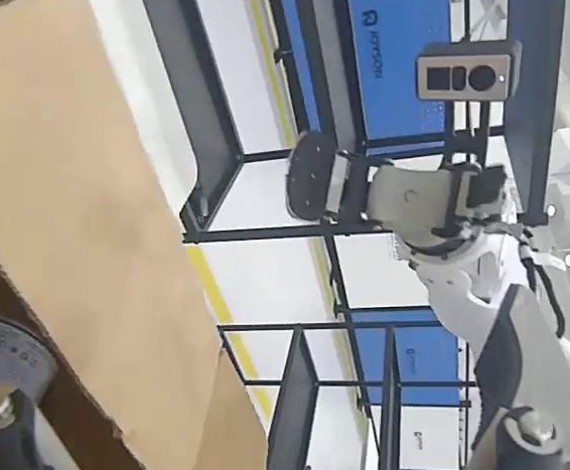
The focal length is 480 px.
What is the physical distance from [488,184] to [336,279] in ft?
12.080

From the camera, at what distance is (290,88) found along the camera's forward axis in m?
3.286

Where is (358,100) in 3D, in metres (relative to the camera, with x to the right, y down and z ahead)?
(0.170, -0.314, 1.153)

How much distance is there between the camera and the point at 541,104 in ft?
2.521

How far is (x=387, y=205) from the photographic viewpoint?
33.0 cm

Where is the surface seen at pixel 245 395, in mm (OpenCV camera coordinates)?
(-29, 115, 340)

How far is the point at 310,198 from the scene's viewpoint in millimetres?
316

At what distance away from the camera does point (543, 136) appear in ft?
2.607

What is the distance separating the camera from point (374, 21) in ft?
9.308

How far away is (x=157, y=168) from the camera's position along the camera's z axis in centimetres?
57.4

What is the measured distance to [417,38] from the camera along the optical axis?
284.4cm

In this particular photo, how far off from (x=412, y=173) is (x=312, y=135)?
73 millimetres

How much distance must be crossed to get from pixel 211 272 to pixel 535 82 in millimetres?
1514

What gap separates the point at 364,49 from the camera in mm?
2940

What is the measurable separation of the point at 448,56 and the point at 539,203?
61.6 centimetres

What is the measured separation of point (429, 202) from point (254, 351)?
2234 millimetres

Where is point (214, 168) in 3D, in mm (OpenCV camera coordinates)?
(-172, -160, 1180)

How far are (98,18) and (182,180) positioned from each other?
0.219 metres
